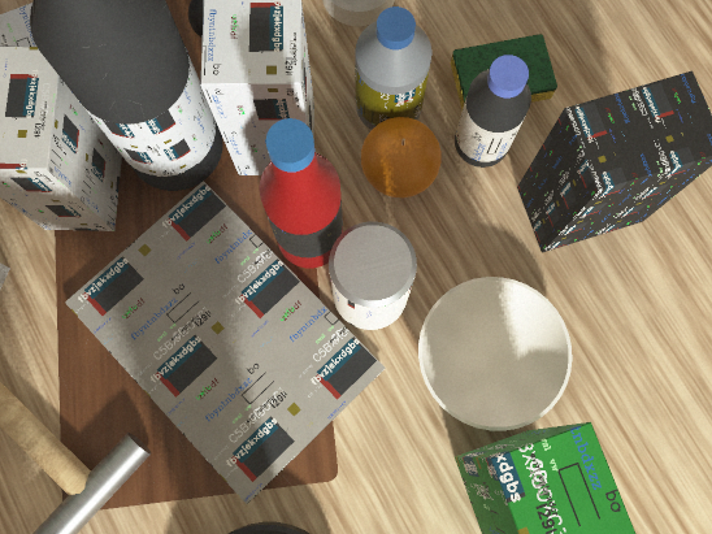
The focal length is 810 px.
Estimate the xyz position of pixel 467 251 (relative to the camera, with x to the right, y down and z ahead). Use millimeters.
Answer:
(100, -14, 733)

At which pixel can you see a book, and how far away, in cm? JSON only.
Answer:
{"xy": [225, 339], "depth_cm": 70.5}

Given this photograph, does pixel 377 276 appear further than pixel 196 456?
No

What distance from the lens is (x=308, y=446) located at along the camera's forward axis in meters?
0.69

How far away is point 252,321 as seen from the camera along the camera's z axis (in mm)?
708

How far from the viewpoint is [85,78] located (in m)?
0.52

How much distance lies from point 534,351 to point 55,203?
0.42 meters

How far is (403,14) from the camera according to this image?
2.046 feet

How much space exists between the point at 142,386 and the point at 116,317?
0.07 m

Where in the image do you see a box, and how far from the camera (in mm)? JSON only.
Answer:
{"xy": [546, 495], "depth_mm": 496}

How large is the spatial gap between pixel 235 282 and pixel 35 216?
17.7 centimetres

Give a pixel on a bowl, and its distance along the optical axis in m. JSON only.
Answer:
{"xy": [495, 354], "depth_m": 0.708}

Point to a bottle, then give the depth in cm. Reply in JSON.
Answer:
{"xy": [391, 68], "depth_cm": 64.6}

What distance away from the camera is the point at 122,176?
74.9cm

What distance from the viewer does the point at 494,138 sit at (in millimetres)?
680

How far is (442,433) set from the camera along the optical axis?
2.287ft

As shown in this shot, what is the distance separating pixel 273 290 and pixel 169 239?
0.10 m

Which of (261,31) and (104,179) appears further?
(104,179)

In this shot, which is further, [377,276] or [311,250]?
[311,250]

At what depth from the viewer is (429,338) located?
0.69 m

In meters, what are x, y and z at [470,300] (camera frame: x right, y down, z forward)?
(0.100, 0.029, 0.707)
